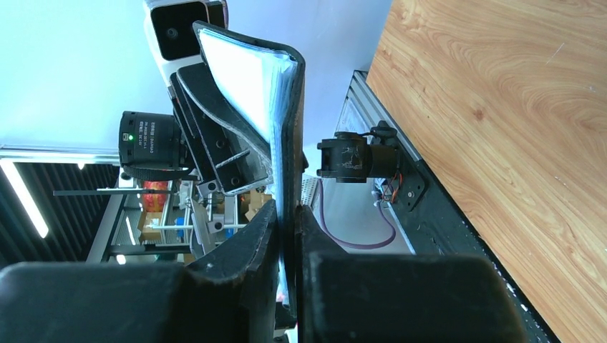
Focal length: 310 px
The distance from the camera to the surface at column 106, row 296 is 3 cm.
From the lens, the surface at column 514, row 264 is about 35 cm away.
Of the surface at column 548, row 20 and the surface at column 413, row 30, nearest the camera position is the surface at column 548, row 20.
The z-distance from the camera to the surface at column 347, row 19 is 69 cm.
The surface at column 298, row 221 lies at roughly 11 cm from the camera.
